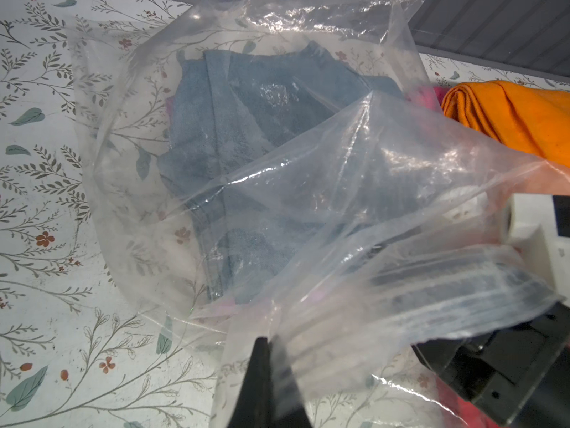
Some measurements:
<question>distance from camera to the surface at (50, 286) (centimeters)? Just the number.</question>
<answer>20.7</answer>
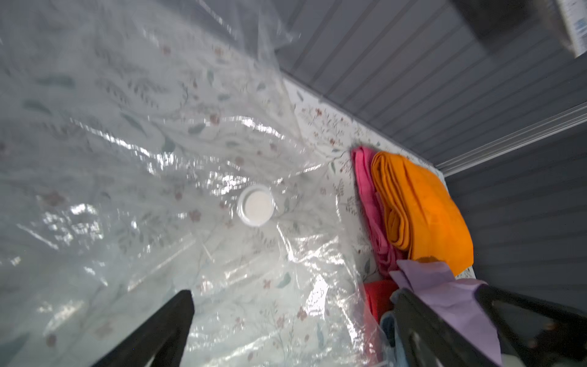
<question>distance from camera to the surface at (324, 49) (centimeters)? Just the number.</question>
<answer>45.2</answer>
